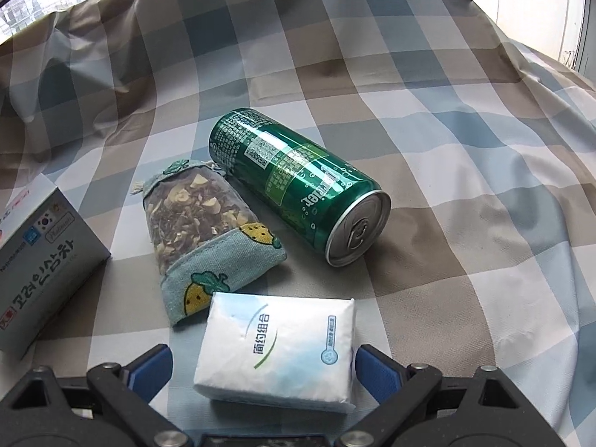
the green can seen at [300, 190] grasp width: 5 centimetres.
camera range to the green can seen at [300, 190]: 17 centimetres.
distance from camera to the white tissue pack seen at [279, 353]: 12 centimetres.
